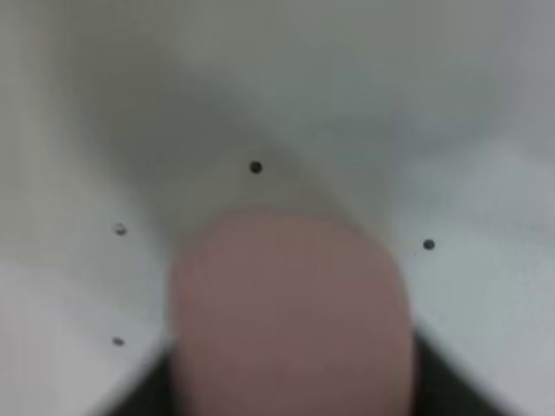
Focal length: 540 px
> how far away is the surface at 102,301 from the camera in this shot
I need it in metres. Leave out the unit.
0.129
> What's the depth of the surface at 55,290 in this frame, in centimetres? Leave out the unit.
12.7
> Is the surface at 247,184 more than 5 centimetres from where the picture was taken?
yes
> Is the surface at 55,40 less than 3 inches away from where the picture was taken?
no
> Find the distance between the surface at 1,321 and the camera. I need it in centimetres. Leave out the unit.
13.2
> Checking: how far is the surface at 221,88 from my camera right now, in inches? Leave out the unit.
4.2
